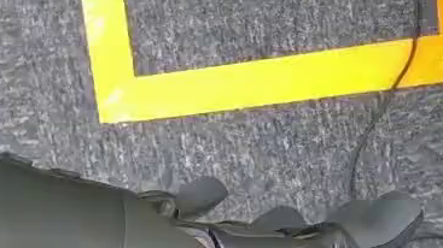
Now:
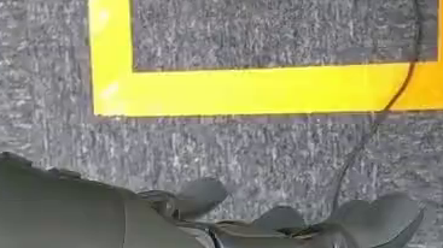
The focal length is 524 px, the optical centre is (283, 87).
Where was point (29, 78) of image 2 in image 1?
[30, 94]
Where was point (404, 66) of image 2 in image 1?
[407, 42]
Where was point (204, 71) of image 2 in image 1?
[207, 68]
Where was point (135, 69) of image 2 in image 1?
[138, 73]
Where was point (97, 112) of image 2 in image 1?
[102, 121]
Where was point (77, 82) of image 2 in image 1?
[80, 92]
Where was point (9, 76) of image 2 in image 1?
[9, 94]
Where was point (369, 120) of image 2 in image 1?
[378, 100]
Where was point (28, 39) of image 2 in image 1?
[25, 54]
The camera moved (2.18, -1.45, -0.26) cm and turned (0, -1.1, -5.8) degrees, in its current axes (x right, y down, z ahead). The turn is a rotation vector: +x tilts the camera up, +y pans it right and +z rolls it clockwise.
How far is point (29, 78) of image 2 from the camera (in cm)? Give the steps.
Same point in image 1: (30, 94)
Lens distortion: small
Corrected for the turn = (30, 94) rotated by (0, 1.1, 5.8) degrees = (43, 69)
Disparity in x = 43 - 29 = 14 px
Pixels from centre = 43 - 283 = -240 px
Depth = (focal length * move right - pixels from centre * move ahead) / disparity = (524 * 2.18 - (-240) * (-0.26)) / 14 = (1142.32 - 62.4) / 14 = 1079.92 / 14 = 77.1 cm
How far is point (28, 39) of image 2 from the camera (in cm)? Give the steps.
Same point in image 1: (25, 54)
Lens distortion: small
Corrected for the turn = (25, 54) rotated by (0, 1.1, 5.8) degrees = (42, 29)
Disparity in x = 42 - 28 = 14 px
Pixels from centre = 42 - 283 = -241 px
Depth = (focal length * move right - pixels from centre * move ahead) / disparity = (524 * 2.18 - (-241) * (-0.26)) / 14 = (1142.32 - 62.66) / 14 = 1079.66 / 14 = 77.1 cm
